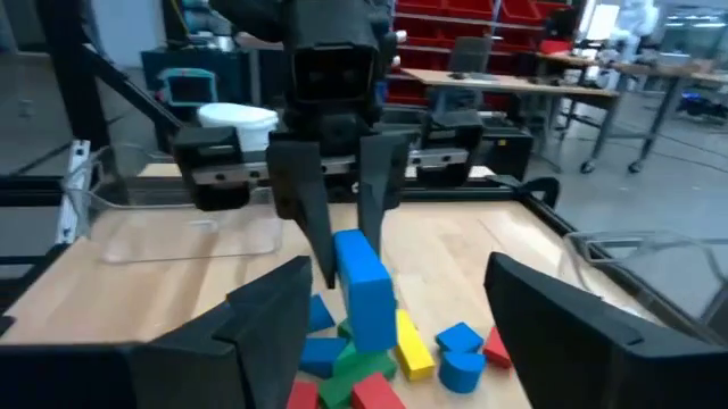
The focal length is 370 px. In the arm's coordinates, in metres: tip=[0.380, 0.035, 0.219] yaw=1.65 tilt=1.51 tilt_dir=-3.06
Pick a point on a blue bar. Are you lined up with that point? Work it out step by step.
Blue bar: at (364, 278)
Spot straight below the gripper: (397, 340)
Gap right in the picture ≈ -0.011 m
Gap up in the picture ≈ 0.010 m
Picture right, in the arm's axes = (cos(yaw), sin(yaw)) = (cos(1.65), sin(1.65)) = (-0.079, 0.997)
Picture up, in the arm's axes = (-sin(yaw), cos(yaw)) = (-0.997, -0.079)
Move = gap right × picture right + gap up × picture up = -0.011 × (-0.079, 0.997) + 0.010 × (-0.997, -0.079) = (-0.009, -0.012) m
Target = tip + move = (0.380, 0.035) + (-0.009, -0.012) = (0.371, 0.023) m
Length of the move = √((-0.009)² + (-0.012)²) = 0.015 m
Lined up (within 0.02 m)? 0.015 < 0.02, so yes
